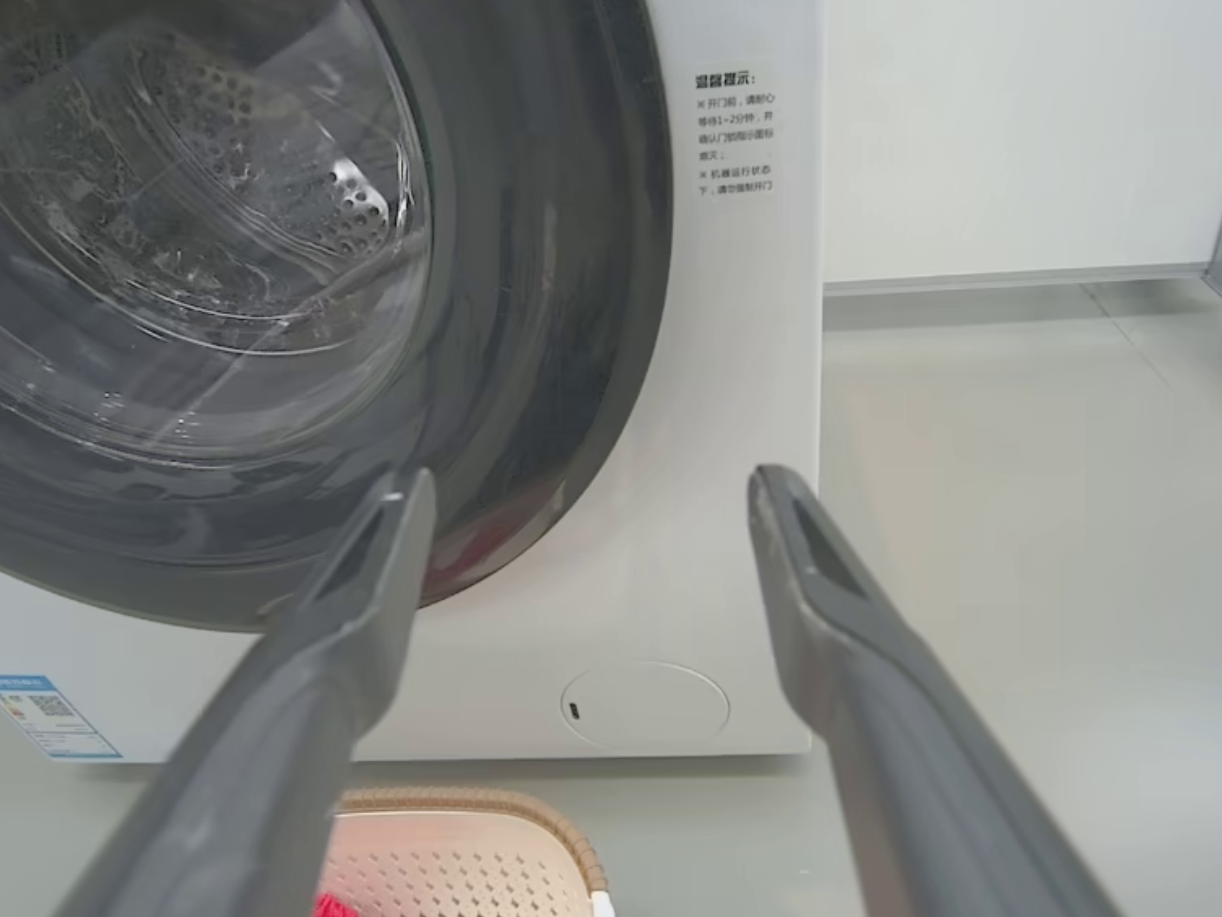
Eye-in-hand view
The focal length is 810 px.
Prompt: Suppose the washer at [195, 171] gets flicked horizontally so it leaves the picture as soon as possible. Does it go right or left?
Response: left

Prompt: Which vertical line of a 3x3 composition grid lies closer to the washer at [195, 171]: left or right?
Response: left

